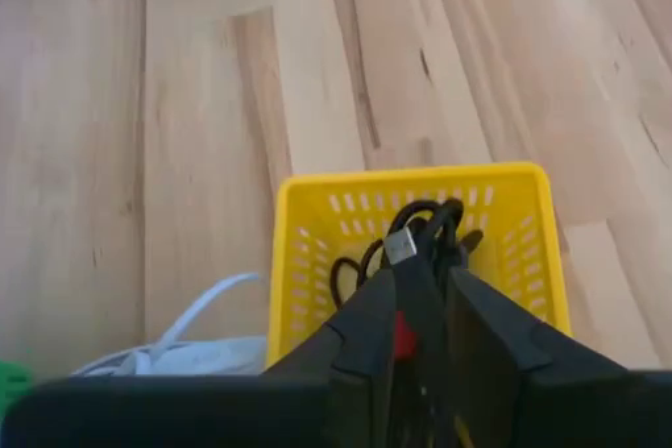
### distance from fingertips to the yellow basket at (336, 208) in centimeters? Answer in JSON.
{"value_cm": 10.2}

